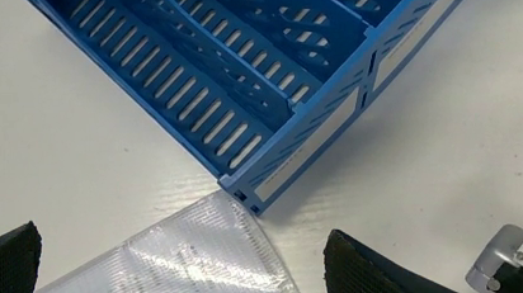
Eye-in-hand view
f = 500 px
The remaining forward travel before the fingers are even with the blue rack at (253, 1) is 231 millimetres.
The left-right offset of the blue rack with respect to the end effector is 41 millimetres to the right.
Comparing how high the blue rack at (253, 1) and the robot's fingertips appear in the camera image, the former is higher.
